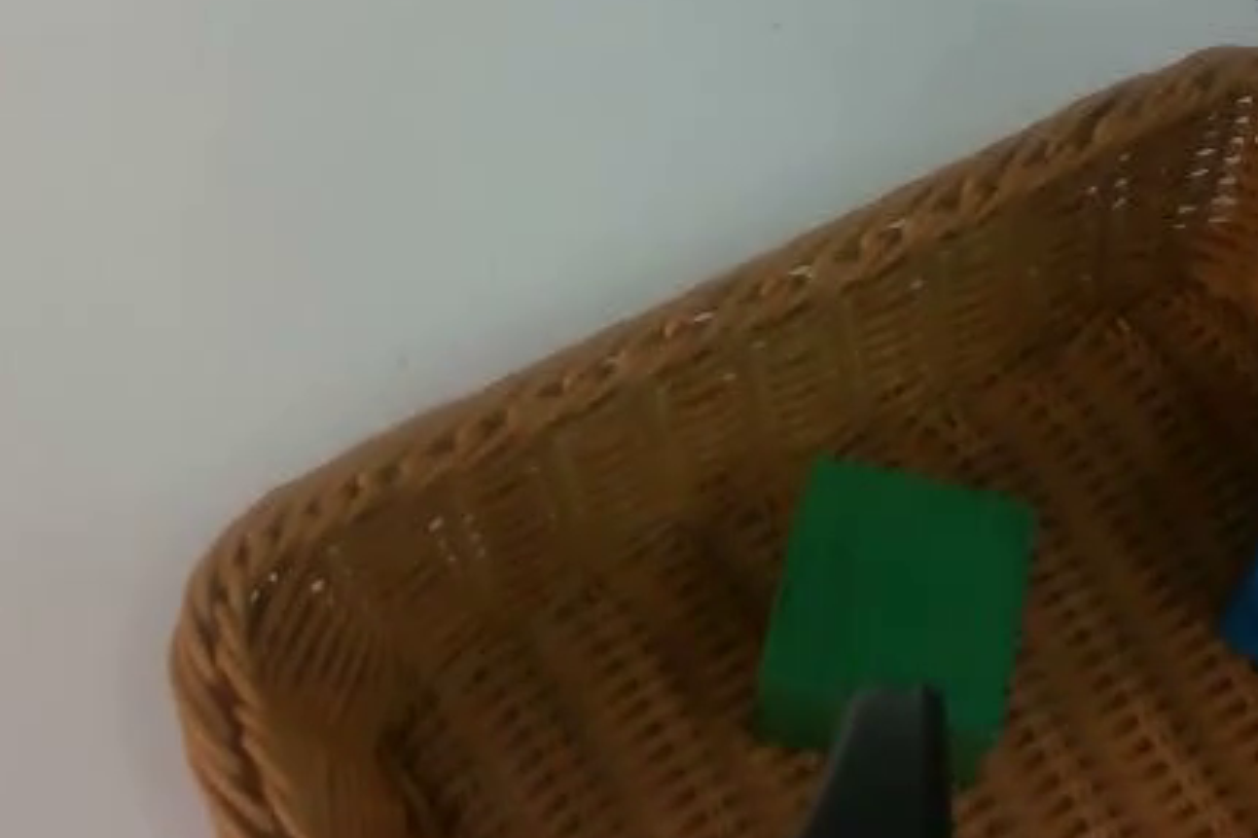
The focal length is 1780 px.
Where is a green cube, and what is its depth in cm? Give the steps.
Position in the image: (894, 597)
Opposite edges: (780, 593), (1019, 647)
Size in pixels = √((1019 - 780)² + (647 - 593)²) = 245 px
Actual size ≈ 4.9 cm
Distance from the camera = focal length × actual size / size in pixels = 1780 × 4.9 / 245 = 35.6 cm
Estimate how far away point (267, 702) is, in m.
0.337
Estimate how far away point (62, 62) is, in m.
0.463
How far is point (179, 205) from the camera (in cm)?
44.9
